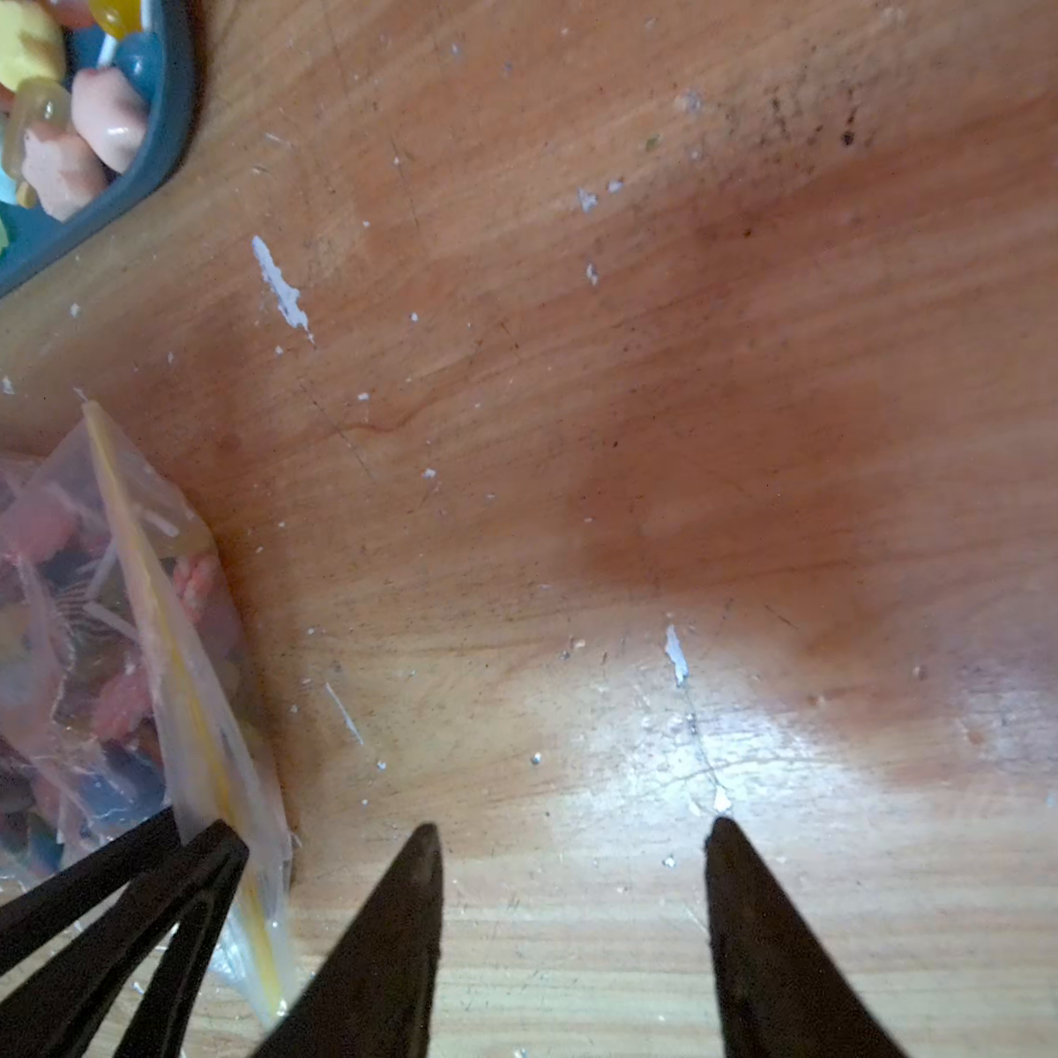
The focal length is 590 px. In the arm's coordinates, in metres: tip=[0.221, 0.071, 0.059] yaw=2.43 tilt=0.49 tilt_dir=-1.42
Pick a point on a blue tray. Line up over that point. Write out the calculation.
Blue tray: at (40, 244)
Spot straight below the gripper: (660, 714)
Offset right in the image ≈ -0.192 m
Offset up in the image ≈ 0.113 m
Image right, in the arm's axes = (cos(yaw), sin(yaw)) = (cos(2.43), sin(2.43)) = (-0.757, 0.653)
Image up, in the arm's axes = (-sin(yaw), cos(yaw)) = (-0.653, -0.757)
Move = offset right · image right + offset up · image up = -0.192 · (-0.757, 0.653) + 0.113 · (-0.653, -0.757) = (0.072, -0.211) m
Goal = tip + move = (0.221, 0.071) + (0.072, -0.211) = (0.293, -0.140) m
Length of the move = √(0.072² + (-0.211)²) = 0.223 m
Lined up before the move (within 0.02 m)? 0.223 ≥ 0.02, so no
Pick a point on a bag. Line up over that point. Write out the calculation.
Bag: at (46, 548)
Spot straight below the gripper: (660, 714)
Offset right in the image ≈ -0.203 m
Offset up in the image ≈ 0.024 m
Image right, in the arm's axes = (cos(yaw), sin(yaw)) = (cos(2.43), sin(2.43)) = (-0.757, 0.653)
Image up, in the arm's axes = (-sin(yaw), cos(yaw)) = (-0.653, -0.757)
Move = offset right · image right + offset up · image up = -0.203 · (-0.757, 0.653) + 0.024 · (-0.653, -0.757) = (0.138, -0.151) m
Goal = tip + move = (0.221, 0.071) + (0.138, -0.151) = (0.359, -0.080) m
Length of the move = √(0.138² + (-0.151)²) = 0.205 m
Lined up before the move (within 0.02 m)? 0.205 ≥ 0.02, so no
